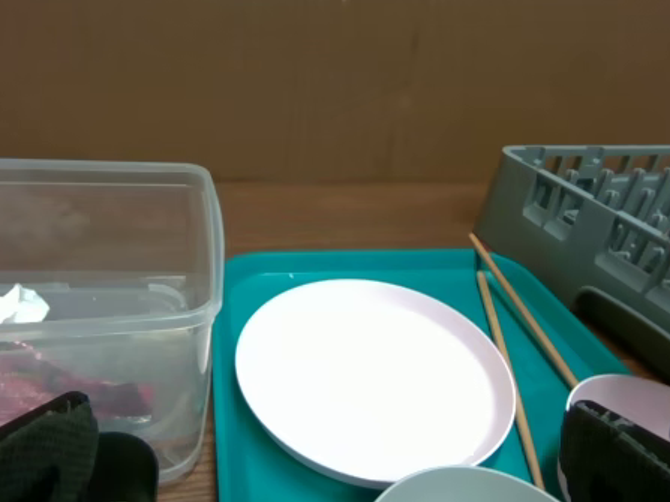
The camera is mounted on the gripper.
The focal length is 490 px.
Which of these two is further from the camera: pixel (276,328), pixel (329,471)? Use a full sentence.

In terms of distance to the camera, between pixel (276,328) and pixel (329,471) the larger belongs to pixel (276,328).

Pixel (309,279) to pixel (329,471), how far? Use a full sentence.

Pixel (309,279) and pixel (329,471) sit about 20.1 centimetres from each other.

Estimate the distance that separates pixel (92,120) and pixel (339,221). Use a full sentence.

A string stretched from pixel (92,120) to pixel (339,221) would measure 29.4 centimetres.

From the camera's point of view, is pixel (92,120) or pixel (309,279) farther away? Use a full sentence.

Comparing pixel (92,120) and pixel (309,279), the more distant object is pixel (92,120).

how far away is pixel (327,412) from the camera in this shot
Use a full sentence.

The distance from the camera to pixel (327,412) is 30.5 centimetres.

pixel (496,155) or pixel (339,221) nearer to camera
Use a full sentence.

Of pixel (496,155) and pixel (339,221), the lower depth value goes to pixel (339,221).

